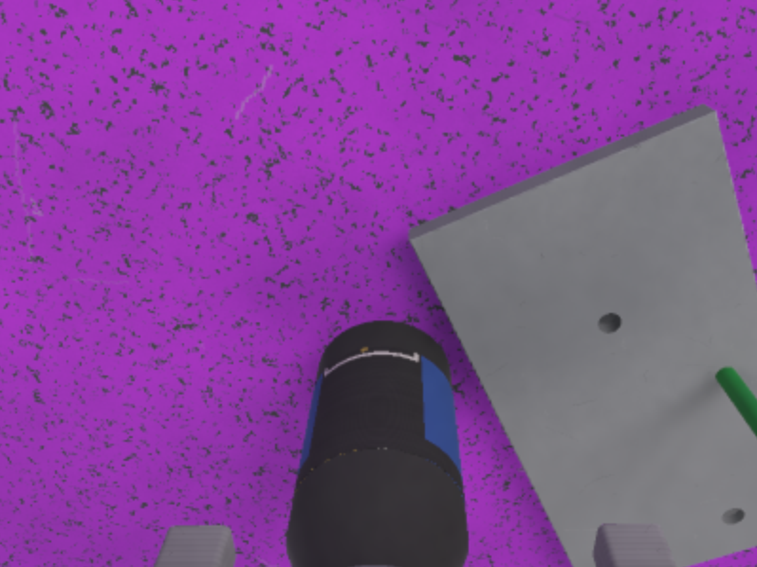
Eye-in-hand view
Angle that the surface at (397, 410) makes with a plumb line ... 0 deg
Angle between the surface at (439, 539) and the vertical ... 24 deg
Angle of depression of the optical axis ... 62 deg
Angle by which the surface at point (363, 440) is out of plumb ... 0 deg
